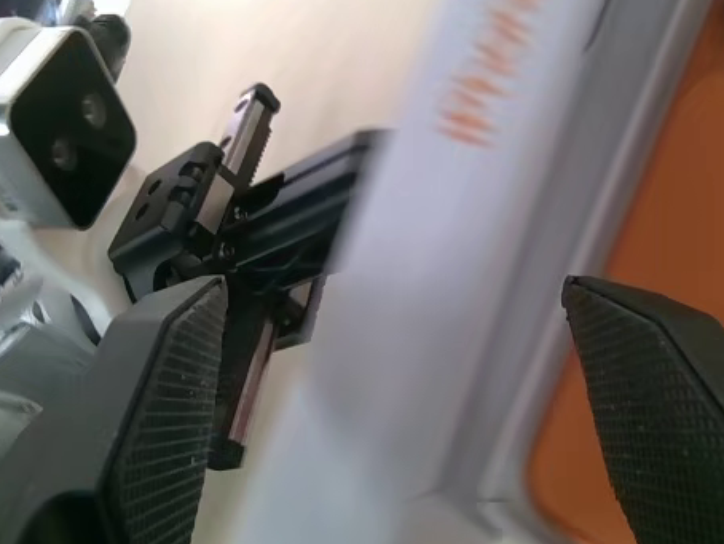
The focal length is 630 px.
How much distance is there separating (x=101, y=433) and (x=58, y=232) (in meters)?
0.116

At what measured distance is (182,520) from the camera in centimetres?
7.7

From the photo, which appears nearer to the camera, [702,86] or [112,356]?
[112,356]

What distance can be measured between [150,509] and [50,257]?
11.3cm

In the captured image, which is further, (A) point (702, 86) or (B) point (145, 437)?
(A) point (702, 86)

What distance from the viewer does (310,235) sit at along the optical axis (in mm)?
157

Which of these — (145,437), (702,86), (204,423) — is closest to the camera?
(145,437)

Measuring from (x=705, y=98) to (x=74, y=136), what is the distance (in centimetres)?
14.9

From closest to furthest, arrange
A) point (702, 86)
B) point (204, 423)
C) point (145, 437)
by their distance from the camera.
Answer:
point (145, 437), point (204, 423), point (702, 86)

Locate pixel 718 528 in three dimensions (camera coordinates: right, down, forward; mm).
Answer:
(36, 26, 66)

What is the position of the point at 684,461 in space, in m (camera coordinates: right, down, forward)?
(0.035, 0.021, 0.070)

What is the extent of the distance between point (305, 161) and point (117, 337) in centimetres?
9.7

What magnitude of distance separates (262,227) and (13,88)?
6.5 centimetres

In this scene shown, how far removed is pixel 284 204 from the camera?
0.161 metres

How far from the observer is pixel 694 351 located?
7.3 cm

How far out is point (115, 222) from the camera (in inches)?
6.84

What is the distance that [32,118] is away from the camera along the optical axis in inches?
5.45

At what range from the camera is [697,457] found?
68 mm

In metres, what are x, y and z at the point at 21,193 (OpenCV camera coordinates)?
(-0.081, -0.018, 0.145)

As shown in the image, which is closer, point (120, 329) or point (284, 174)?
point (120, 329)

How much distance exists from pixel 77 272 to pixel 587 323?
0.423 ft

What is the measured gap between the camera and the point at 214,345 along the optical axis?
95 millimetres

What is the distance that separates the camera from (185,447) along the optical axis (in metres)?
0.078
